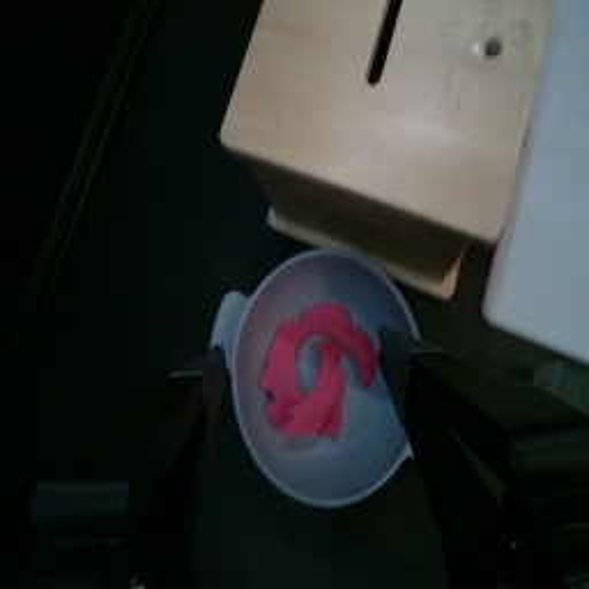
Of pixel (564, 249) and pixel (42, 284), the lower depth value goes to pixel (564, 249).
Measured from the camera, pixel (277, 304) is 25.8 cm away.
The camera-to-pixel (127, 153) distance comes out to 32.6 cm.
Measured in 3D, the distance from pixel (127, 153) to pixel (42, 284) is 11.8 cm.
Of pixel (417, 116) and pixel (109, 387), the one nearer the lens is pixel (417, 116).
